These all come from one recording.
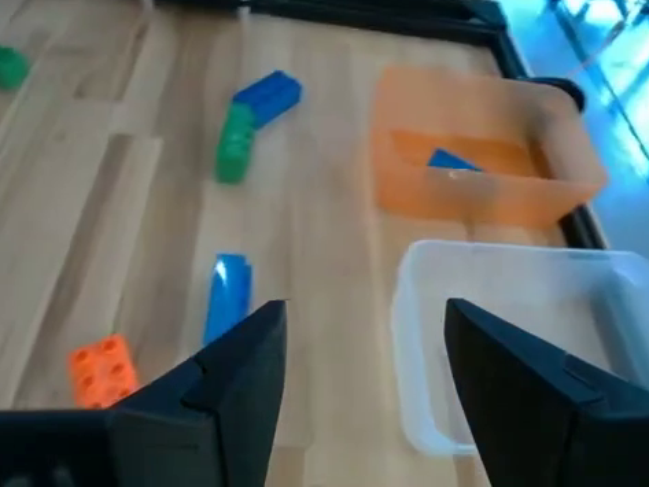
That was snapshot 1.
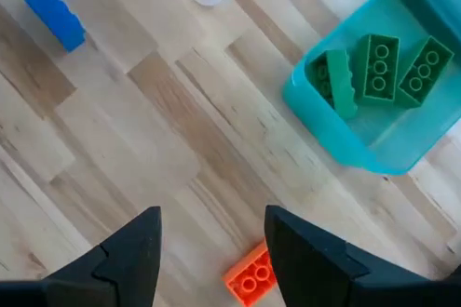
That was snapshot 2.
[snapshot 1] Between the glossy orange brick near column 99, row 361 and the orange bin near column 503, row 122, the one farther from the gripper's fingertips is the orange bin.
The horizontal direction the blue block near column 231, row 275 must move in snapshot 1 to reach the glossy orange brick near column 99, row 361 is left.
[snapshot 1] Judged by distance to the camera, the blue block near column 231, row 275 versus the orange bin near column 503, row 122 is closer.
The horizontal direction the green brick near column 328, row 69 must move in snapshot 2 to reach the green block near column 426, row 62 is right.
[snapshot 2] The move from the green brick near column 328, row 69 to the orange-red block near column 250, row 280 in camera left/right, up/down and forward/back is 72mm to the left, 194mm down and 1mm back.
